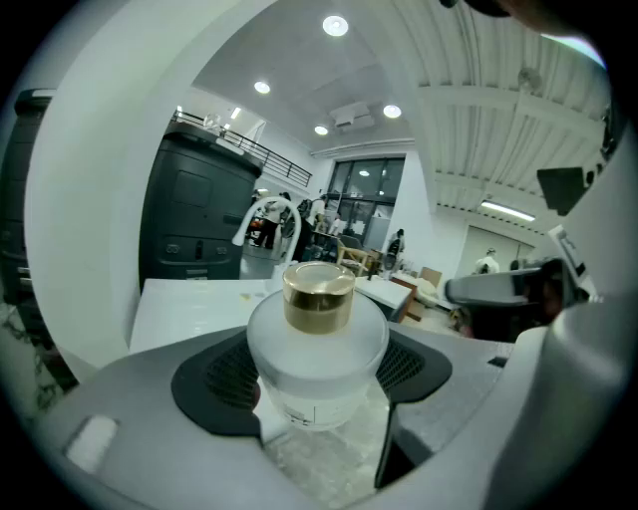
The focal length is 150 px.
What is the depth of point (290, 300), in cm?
7.0
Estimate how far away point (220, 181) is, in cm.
54.2
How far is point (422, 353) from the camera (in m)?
0.060
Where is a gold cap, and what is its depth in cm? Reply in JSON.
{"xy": [319, 296], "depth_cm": 6.4}
